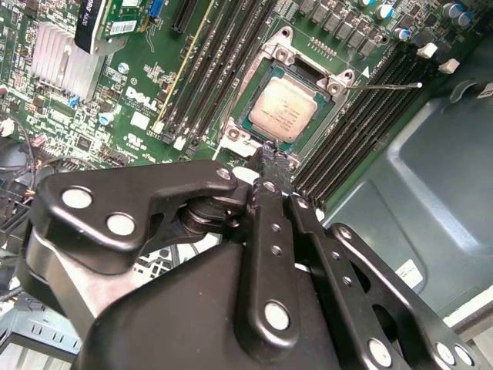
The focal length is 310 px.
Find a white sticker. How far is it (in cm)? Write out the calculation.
Pixel: (408, 271)
Opposite edges: (403, 265), (419, 283)
Apparent size = √((419 - 403)² + (283 - 265)²) = 24 px
True size ≈ 1.4 cm
Distance = focal length · true size / apparent size = 310 · 1.4 / 24 = 18.1 cm
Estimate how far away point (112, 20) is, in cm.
15.9
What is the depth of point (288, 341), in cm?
5.9
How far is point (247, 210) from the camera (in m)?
0.109
